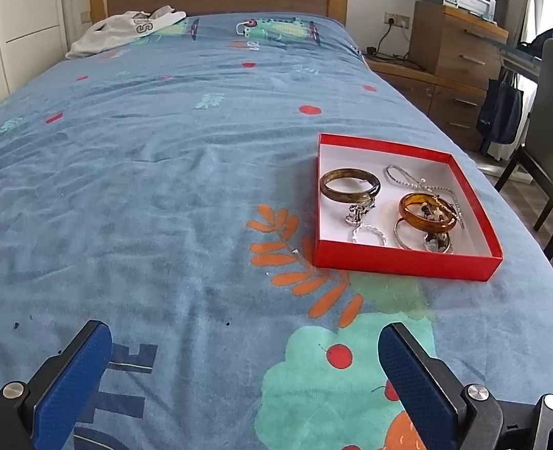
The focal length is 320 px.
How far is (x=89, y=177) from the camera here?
0.377 m

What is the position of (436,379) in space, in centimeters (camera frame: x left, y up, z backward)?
(-4.5, -4.2, -7.2)

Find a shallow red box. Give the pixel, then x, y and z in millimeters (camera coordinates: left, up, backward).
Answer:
[402,265], at (-120, -37, -282)

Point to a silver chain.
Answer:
(407, 178)

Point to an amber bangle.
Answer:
(427, 214)

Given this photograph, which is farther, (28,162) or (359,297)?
(28,162)

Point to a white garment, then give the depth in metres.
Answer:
(128, 27), 1.185 metres

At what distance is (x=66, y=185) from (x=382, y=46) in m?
1.981

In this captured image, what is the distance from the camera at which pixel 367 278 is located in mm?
285

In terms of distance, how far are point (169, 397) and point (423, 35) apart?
2.060m

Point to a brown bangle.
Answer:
(349,184)

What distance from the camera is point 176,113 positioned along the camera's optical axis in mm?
542

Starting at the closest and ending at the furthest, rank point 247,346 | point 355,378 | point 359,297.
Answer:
1. point 355,378
2. point 247,346
3. point 359,297

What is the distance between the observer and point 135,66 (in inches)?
34.22

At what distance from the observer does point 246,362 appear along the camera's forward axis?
0.221 meters

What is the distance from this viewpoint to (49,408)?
0.054 meters

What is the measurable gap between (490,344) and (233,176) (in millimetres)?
343

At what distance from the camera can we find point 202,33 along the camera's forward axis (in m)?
1.231

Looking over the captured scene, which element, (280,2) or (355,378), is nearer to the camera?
(355,378)

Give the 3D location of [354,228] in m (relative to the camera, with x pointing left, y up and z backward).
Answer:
(-0.085, -0.004, -0.338)

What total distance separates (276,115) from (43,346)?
1.680 ft

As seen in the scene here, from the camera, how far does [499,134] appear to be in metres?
1.369
